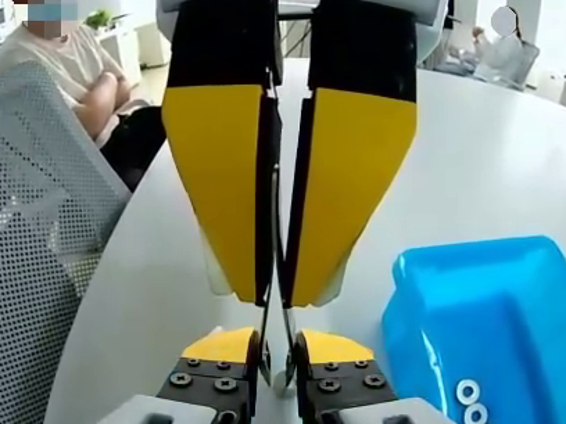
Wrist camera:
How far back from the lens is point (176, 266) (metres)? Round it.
0.19 metres
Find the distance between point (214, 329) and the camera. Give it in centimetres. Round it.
15 centimetres
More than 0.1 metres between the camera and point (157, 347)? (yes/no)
yes
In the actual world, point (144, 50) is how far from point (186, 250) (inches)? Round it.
163 inches
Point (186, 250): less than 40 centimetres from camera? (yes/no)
yes
